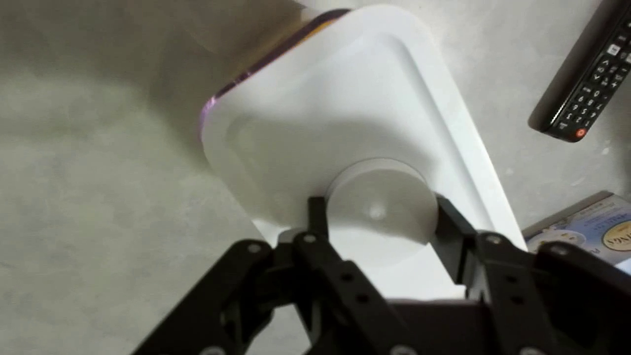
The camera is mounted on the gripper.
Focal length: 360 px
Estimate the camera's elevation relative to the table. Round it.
Approximately 32cm
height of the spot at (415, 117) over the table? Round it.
Approximately 18cm
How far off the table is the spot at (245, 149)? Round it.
Approximately 17cm
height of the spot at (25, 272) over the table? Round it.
Approximately 0cm
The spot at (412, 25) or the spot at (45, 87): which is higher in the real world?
The spot at (412, 25)
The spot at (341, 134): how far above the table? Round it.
Approximately 17cm
